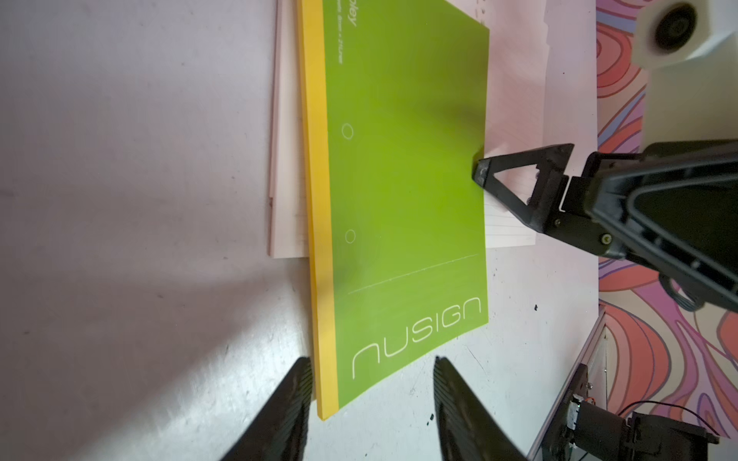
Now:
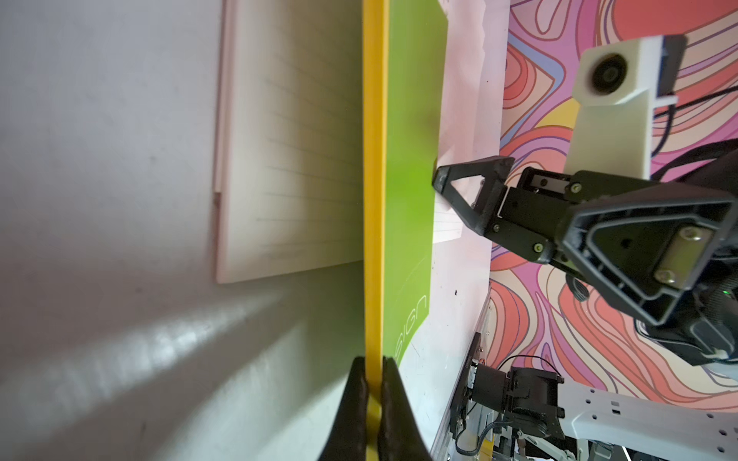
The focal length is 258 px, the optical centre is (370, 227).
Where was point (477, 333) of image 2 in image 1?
[583, 365]
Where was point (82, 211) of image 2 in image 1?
[196, 207]
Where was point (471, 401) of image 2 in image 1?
[574, 446]
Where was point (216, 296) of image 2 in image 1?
[270, 268]
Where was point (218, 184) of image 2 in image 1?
[271, 192]
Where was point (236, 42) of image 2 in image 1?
[280, 97]
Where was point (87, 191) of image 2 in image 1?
[199, 196]
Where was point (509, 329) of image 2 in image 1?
[639, 368]
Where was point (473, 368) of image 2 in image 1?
[574, 405]
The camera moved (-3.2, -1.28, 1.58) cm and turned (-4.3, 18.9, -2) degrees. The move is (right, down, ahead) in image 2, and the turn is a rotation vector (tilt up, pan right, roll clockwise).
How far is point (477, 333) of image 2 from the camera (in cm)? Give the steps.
In image 1: (583, 365)
Lens distortion: small, but non-square pixels can throw off triangulation
Depth by eye ≈ 56.0 cm
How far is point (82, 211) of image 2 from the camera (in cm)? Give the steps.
In image 1: (196, 207)
Lens distortion: small
Corrected for the turn = (196, 207) rotated by (4.3, -18.9, 2) degrees = (27, 165)
Shift in x = 27 − 82 = -55 px
Pixels from centre = 27 − 370 = -343 px
Depth = (focal length × move right − pixels from centre × move ahead) ÷ shift = (258 × (-3.2) − (-343) × 1.58) ÷ (-55) = (-825.6 − (-541.94)) ÷ (-55) = -283.66 ÷ (-55) = 5.2 cm
